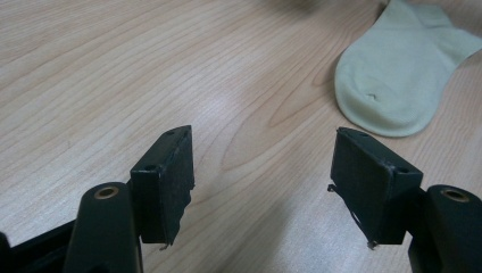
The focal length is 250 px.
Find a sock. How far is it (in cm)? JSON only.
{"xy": [397, 65], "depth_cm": 19.1}
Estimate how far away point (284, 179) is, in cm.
12.7
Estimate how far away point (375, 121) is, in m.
0.157
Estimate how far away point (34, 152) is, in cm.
11.5
